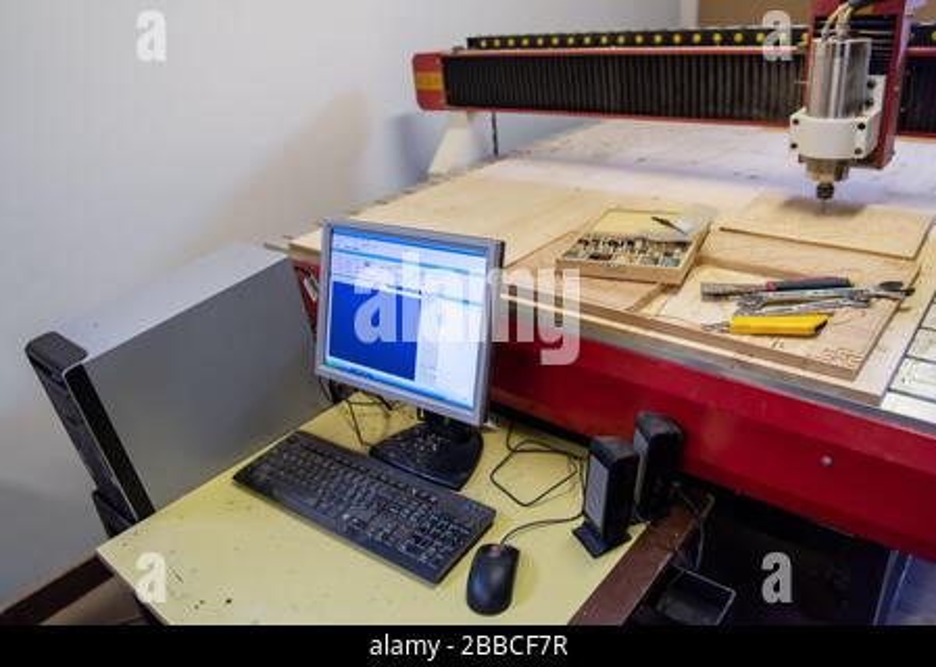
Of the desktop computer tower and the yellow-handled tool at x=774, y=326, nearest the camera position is the yellow-handled tool.
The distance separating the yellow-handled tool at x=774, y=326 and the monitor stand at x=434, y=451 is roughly 0.60m.
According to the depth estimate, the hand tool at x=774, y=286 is 1.48m from the camera.
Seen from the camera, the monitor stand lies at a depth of 1.66m.
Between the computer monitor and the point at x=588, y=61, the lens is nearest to the computer monitor.
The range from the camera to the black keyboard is 1.55m.
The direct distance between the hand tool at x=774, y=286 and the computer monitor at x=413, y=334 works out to 0.56m.
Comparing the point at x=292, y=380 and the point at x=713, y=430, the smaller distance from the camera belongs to the point at x=713, y=430.
